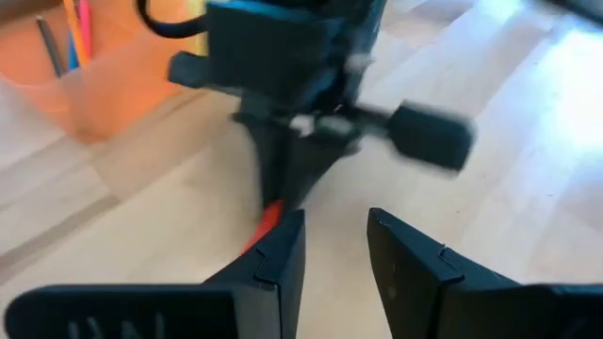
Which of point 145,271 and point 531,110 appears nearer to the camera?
point 145,271

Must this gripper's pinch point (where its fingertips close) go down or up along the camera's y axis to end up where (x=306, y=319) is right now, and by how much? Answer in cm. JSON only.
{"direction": "down", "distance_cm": 6.9}

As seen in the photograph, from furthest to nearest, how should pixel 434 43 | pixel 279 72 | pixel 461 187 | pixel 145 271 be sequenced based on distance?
pixel 434 43, pixel 461 187, pixel 145 271, pixel 279 72

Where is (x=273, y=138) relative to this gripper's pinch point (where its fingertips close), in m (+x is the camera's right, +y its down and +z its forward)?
(-0.029, -0.040, 0.081)

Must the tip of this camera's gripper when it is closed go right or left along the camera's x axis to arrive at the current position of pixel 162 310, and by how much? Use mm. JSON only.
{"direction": "left", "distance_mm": 27}

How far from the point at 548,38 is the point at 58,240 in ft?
1.812

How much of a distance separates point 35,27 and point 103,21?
58mm

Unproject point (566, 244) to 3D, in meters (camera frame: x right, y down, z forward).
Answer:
(0.205, 0.056, 0.236)

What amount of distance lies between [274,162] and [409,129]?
8.6 cm

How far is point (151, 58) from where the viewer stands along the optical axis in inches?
8.54

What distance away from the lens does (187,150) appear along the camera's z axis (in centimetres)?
23.0

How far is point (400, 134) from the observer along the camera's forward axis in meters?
0.152

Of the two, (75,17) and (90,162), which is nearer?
(90,162)

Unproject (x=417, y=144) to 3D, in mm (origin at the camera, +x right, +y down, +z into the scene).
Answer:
(56, -14, 150)

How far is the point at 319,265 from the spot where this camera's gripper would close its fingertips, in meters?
0.100

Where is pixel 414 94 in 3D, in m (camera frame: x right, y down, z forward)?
(0.108, -0.077, 0.299)

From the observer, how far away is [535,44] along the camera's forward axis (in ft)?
1.238

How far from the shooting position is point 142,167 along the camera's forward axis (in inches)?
8.59

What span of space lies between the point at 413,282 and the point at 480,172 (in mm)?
231

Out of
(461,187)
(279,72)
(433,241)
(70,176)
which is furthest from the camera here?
(461,187)

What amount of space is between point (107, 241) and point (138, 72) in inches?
4.59

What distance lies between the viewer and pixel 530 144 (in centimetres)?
28.7

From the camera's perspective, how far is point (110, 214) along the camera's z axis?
198mm

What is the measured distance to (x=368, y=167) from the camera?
0.810 feet

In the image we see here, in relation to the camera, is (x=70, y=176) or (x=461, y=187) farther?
(x=461, y=187)

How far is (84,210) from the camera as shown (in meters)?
0.196

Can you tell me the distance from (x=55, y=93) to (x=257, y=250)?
0.183 meters
